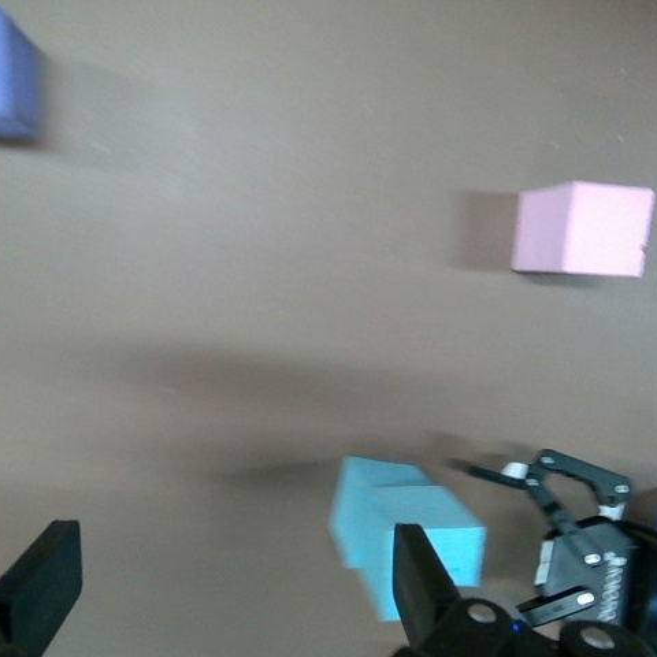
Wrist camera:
<question>Tell me whether the block at pixel (579, 226) is left or right of the end effector.</question>
<answer>right</answer>
<question>At what distance from the camera does the block at pixel (579, 226) appear (millimetres)?</question>
<answer>350</answer>
<question>How far is the block at pixel (579, 226) displaced vertically from the end effector's aim, in the end effector frame (millimetres)?</question>
<answer>117 up</answer>
